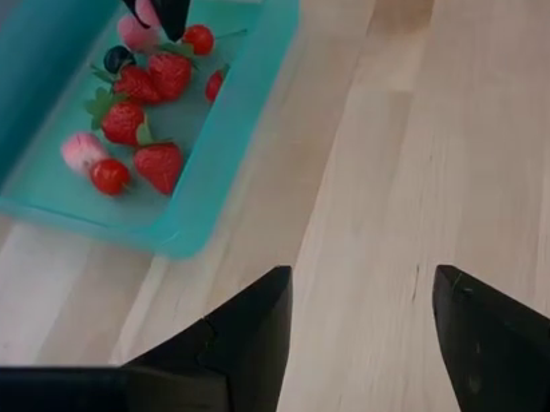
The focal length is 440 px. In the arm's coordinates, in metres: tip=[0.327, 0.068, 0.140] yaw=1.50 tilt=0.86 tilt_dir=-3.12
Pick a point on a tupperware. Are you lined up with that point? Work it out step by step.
Tupperware: at (196, 216)
Spot straight below the gripper: (376, 374)
Error right in the picture ≈ -0.101 m
Error up in the picture ≈ 0.087 m
Picture right, in the arm's axes = (cos(yaw), sin(yaw)) = (cos(1.50), sin(1.50)) = (0.071, 0.997)
Picture up, in the arm's axes = (-sin(yaw), cos(yaw)) = (-0.997, 0.071)
Move = error right * picture right + error up * picture up = -0.101 * (0.071, 0.997) + 0.087 * (-0.997, 0.071) = (-0.094, -0.095) m
Goal = tip + move = (0.327, 0.068) + (-0.094, -0.095) = (0.233, -0.027) m
Distance to move = sqrt((-0.094)^2 + (-0.095)^2) = 0.134 m
Lined up (within 0.02 m)? 0.134 >= 0.02, so no
